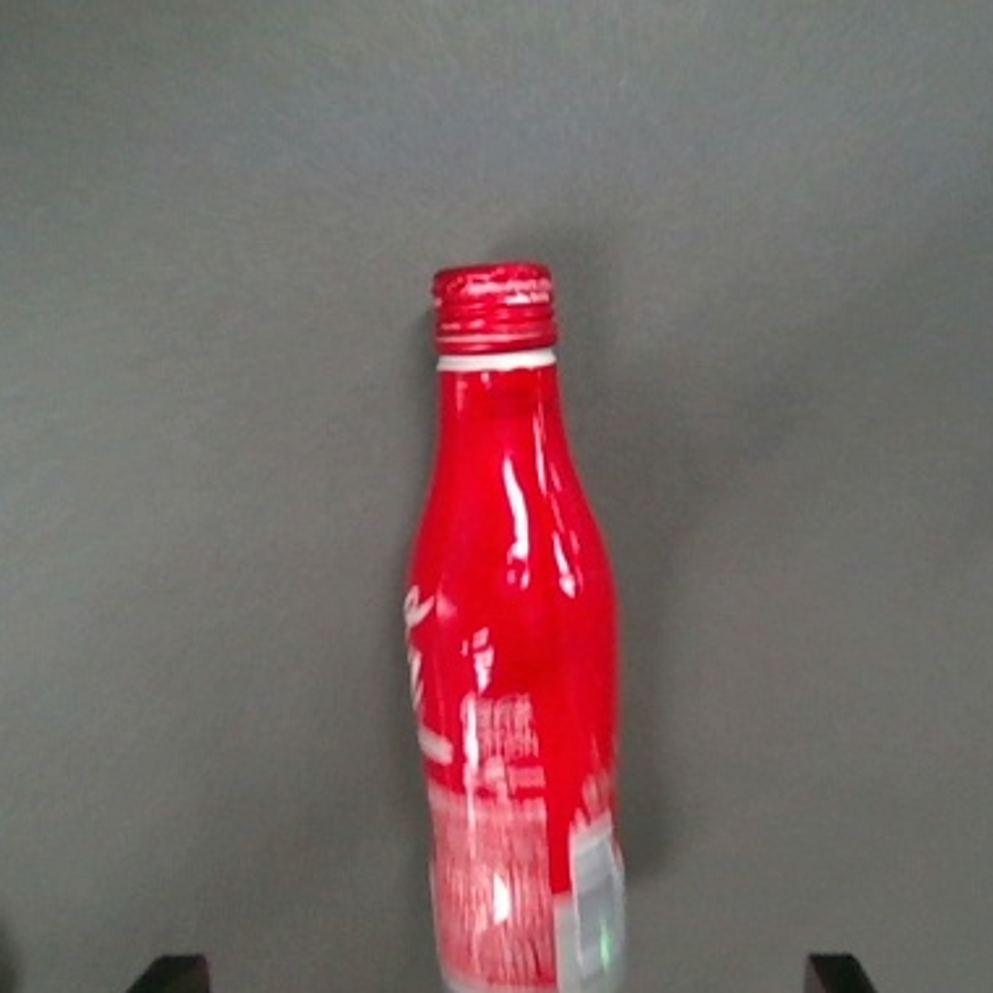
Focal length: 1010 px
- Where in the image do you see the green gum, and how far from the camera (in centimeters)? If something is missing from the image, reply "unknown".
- unknown
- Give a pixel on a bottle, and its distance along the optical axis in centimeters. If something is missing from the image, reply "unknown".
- column 510, row 735, 22.7 cm
